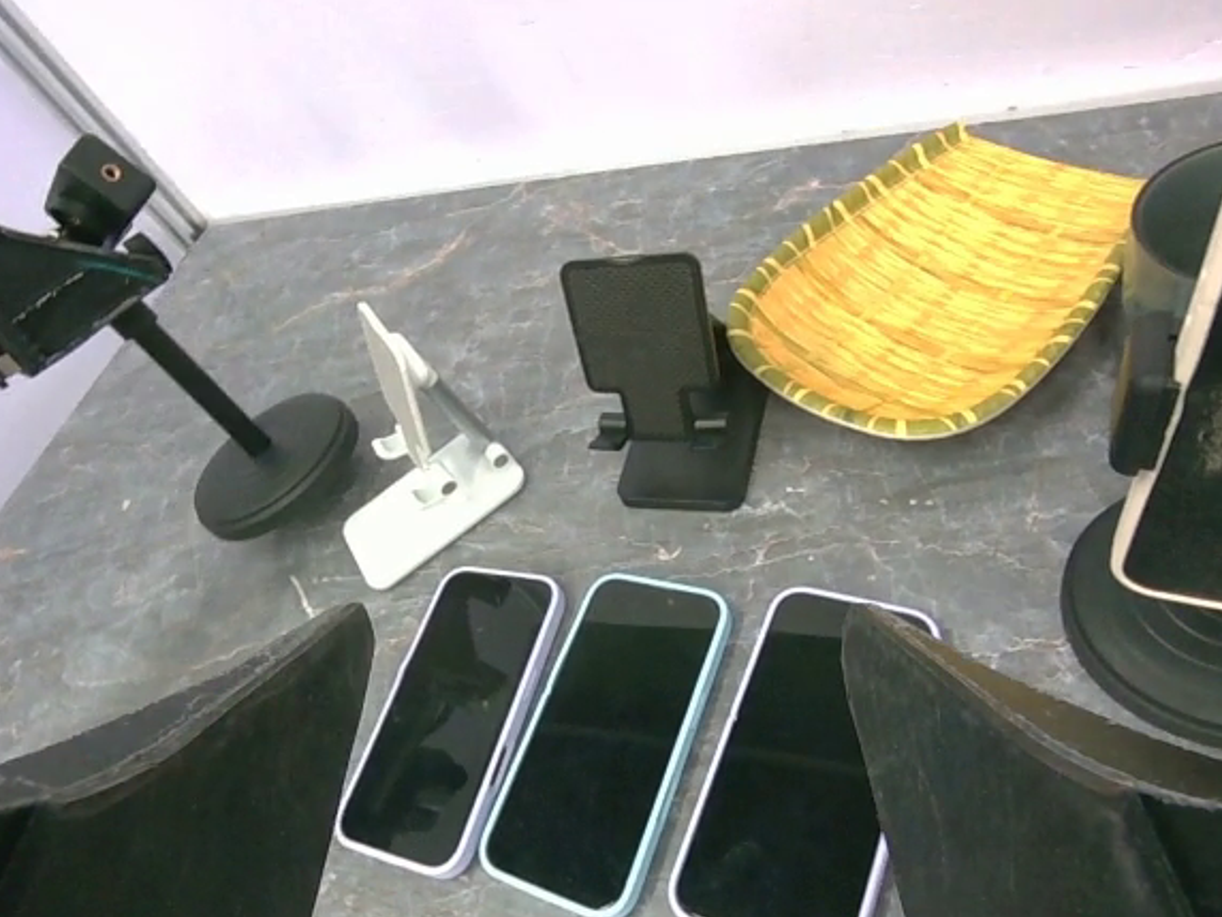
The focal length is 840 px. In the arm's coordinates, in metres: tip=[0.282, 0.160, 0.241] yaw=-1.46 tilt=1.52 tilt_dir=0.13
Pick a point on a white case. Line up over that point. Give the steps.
White case: at (518, 715)
Going straight down, the gripper lands at: (810, 891)
Gap right in the picture ≈ -0.124 m
Gap up in the picture ≈ 0.088 m
Picture right, in the arm's axes = (cos(yaw), sin(yaw)) = (cos(-1.46), sin(-1.46)) = (0.111, -0.994)
Picture up, in the arm's axes = (-sin(yaw), cos(yaw)) = (0.994, 0.111)
Move = gap right · picture right + gap up · picture up = -0.124 · (0.111, -0.994) + 0.088 · (0.994, 0.111) = (0.074, 0.133) m
Target = tip + move = (0.282, 0.160) + (0.074, 0.133) = (0.356, 0.293) m
Length of the move = √(0.074² + 0.133²) = 0.152 m
Lined up before moving (within 0.02 m)? 0.152 ≥ 0.02, so no
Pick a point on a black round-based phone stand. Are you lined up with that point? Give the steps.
Black round-based phone stand: at (251, 494)
Going straight down, the gripper lands at: (810, 891)
Gap right in the picture ≈ -0.283 m
Gap up in the picture ≈ 0.230 m
Picture right, in the arm's axes = (cos(yaw), sin(yaw)) = (cos(-1.46), sin(-1.46)) = (0.111, -0.994)
Picture up, in the arm's axes = (-sin(yaw), cos(yaw)) = (0.994, 0.111)
Move = gap right · picture right + gap up · picture up = -0.283 · (0.111, -0.994) + 0.230 · (0.994, 0.111) = (0.197, 0.307) m
Target = tip + move = (0.282, 0.160) + (0.197, 0.307) = (0.479, 0.467) m
Length of the move = √(0.197² + 0.307²) = 0.365 m
Lined up (within 0.02 m)? 0.365 ≥ 0.02, so no
